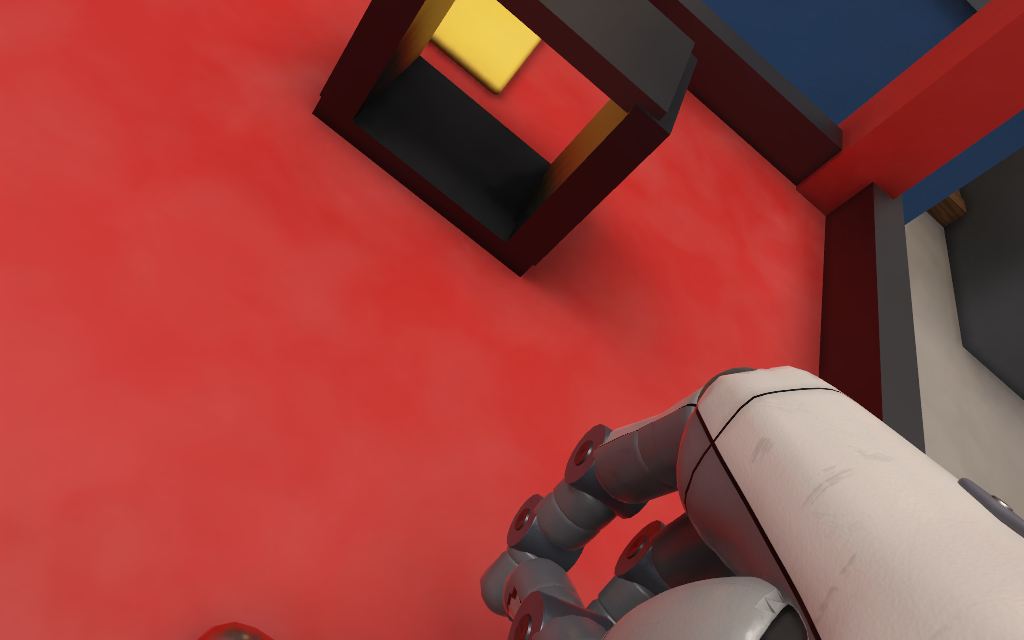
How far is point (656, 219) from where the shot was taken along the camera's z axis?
1.426ft

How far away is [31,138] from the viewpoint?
24.8 centimetres

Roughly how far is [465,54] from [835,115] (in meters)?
2.209

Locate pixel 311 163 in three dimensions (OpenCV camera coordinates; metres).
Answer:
(-0.078, -0.061, 0.310)

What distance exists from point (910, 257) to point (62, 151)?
3.028m

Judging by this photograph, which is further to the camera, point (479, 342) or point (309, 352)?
point (479, 342)

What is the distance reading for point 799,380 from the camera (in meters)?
0.129

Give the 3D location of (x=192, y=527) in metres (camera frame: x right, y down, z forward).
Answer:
(-0.087, 0.056, 0.214)

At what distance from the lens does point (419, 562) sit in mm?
247

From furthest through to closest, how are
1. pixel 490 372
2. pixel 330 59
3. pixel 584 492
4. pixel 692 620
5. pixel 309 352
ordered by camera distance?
pixel 330 59, pixel 490 372, pixel 309 352, pixel 584 492, pixel 692 620

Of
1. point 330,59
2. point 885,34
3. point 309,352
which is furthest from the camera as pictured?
point 885,34

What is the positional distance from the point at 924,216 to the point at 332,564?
3.416 meters

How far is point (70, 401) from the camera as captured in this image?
21.4 centimetres

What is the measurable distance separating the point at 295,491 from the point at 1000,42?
472 mm

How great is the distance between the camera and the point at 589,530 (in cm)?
18.1

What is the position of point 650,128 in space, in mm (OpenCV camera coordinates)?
(49, -68, 282)

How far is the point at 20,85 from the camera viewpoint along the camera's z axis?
0.837 feet

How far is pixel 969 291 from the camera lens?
2830 millimetres

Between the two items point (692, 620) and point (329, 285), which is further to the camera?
point (329, 285)

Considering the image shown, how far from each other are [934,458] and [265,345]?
2.290 meters

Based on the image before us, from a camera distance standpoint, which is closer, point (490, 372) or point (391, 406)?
point (391, 406)

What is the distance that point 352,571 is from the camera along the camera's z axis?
23.3cm

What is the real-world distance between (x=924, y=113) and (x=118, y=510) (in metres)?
0.505
